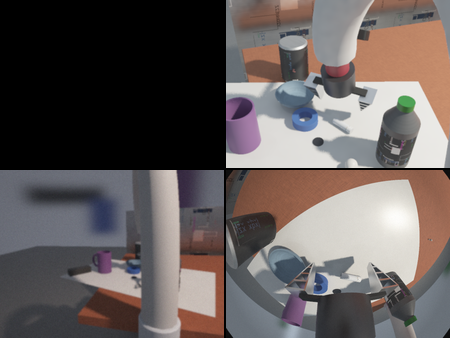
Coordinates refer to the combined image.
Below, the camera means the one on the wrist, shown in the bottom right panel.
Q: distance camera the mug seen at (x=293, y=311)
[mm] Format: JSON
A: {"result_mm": 176}
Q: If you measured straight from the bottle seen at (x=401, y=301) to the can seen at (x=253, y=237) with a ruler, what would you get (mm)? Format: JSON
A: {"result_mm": 283}
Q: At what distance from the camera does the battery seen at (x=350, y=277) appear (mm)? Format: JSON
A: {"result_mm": 180}
